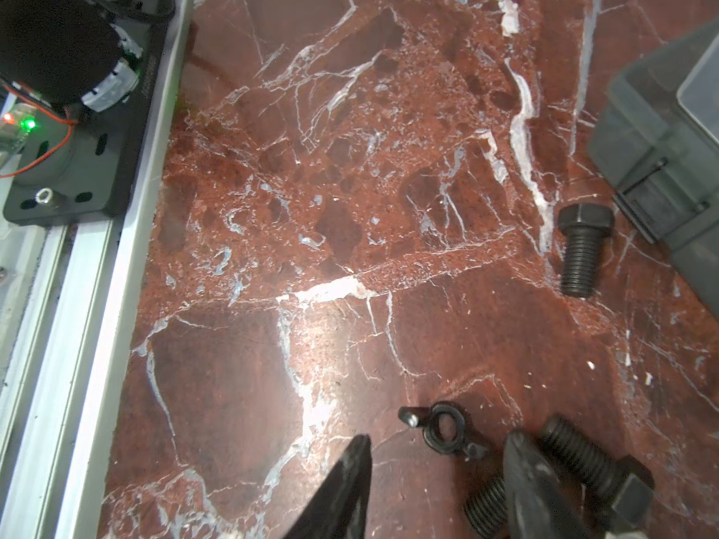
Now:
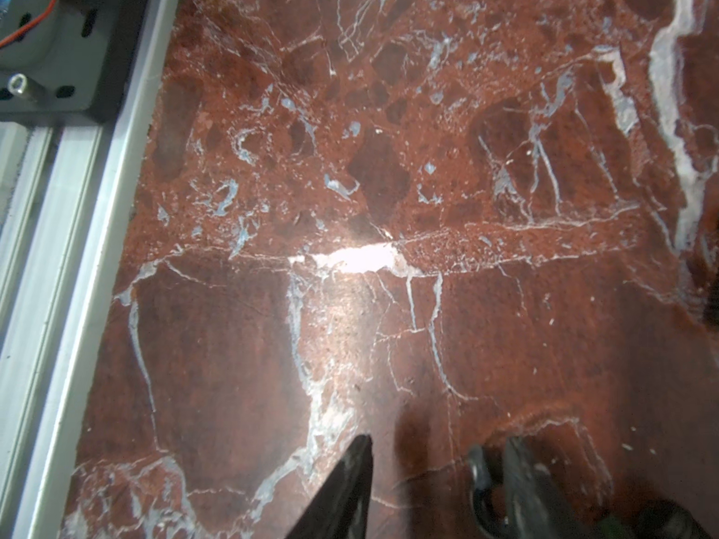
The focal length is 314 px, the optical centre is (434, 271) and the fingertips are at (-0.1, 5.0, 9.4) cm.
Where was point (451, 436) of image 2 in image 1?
[409, 404]
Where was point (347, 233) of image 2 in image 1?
[320, 273]
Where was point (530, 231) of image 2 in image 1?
[448, 254]
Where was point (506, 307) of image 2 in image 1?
[438, 307]
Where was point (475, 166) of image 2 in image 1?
[406, 215]
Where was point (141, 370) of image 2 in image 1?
[160, 405]
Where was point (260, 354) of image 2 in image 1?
[260, 373]
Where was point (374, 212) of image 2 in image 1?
[338, 256]
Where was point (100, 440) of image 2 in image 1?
[127, 469]
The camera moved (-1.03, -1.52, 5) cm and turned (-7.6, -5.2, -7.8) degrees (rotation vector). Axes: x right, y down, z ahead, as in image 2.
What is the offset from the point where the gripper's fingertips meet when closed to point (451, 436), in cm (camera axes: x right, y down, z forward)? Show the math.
Match in image 1: (409, 404)
Lens distortion: small
Without the rotation = (409, 404) rotated by (7.6, 5.2, 7.8) degrees = (424, 354)
Parallax in y = 354 - 436 = -82 px
Pixels from centre = 354 - 271 = 83 px
Depth = (focal length · move down - pixels from centre · move ahead) / parallax = (314 · (-1.52) - 83 · 5) / (-82) = (-477.28 - 415) / (-82) = -892.28 / (-82) = 10.9 cm
Right of the camera ≈ 0.6 cm
Down from the camera ≈ 5.4 cm
From the fingertips = (right, down, depth) - fingertips = (0.6, 5.4, 10.9) - (-0.1, 5.0, 9.4) = (0.7, 0.4, 1.5) cm
Between the fingers? maybe
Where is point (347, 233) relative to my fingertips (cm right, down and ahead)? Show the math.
Match in image 1: (320, 273)
Lens distortion: small, but non-square pixels can throw off triangulation
Depth ≈ 12.8 cm
Right of the camera ≈ -3.5 cm
Down from the camera ≈ -1.4 cm
From the fingertips = (right, down, depth) - fingertips = (-3.5, -1.4, 12.8) - (-0.1, 5.0, 9.4) = (-3.4, -6.4, 3.4) cm
Between the fingers? no
